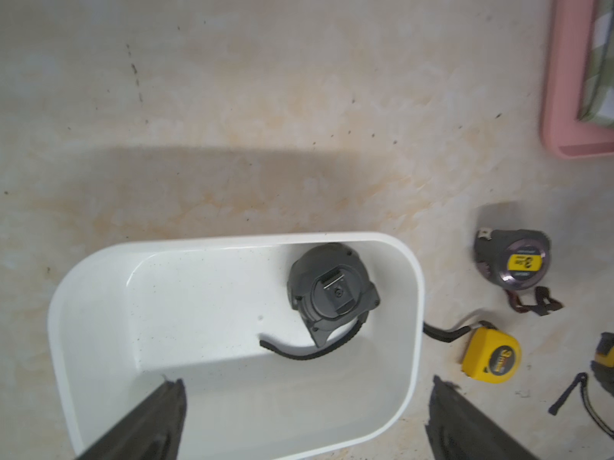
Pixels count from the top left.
Operator: How far back from the lens is the tape measure @ (332, 294) in m?
Robot: 0.205 m
Operator: how much farther is the surface at (227, 382) compared to the surface at (210, 88)
Give it in m.
Robot: 0.030 m
Operator: Need depth of the storage box @ (90, 318) from the camera. Give it in m.
Robot: 0.157 m
Operator: Give the depth of the surface at (117, 207) relative to the camera. Give it in m.
Robot: 0.189 m
Operator: How far away from the viewer does the surface at (357, 404) sit in m?
Robot: 0.233 m
Operator: In terms of distance from the camera, does the surface at (578, 379) exceed the surface at (359, 117)? Answer yes or no.
Robot: Yes
Operator: Tell me how far into the scene the surface at (500, 189) sits, measured from the camera. Give it in m.
Robot: 0.289 m
